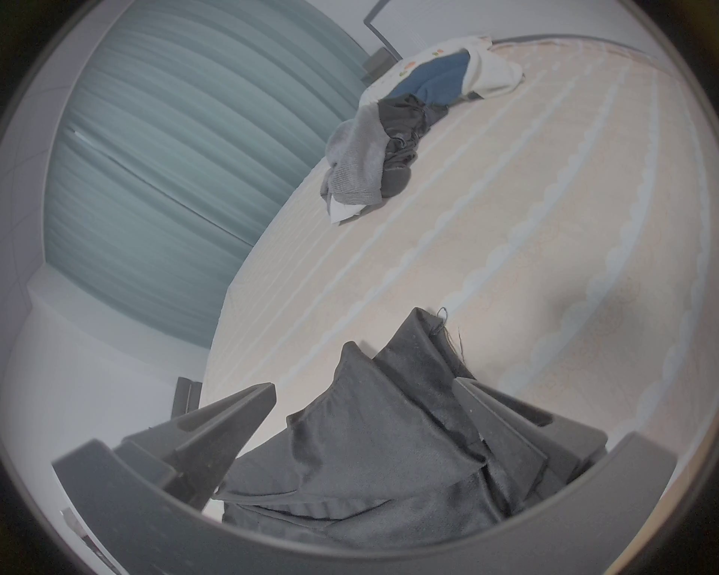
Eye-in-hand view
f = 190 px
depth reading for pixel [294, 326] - 322 millimetres
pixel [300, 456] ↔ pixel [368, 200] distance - 345 millimetres
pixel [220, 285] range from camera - 1684 millimetres
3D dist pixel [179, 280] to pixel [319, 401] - 2209 millimetres
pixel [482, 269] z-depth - 147 millimetres
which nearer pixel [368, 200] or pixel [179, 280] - pixel [368, 200]
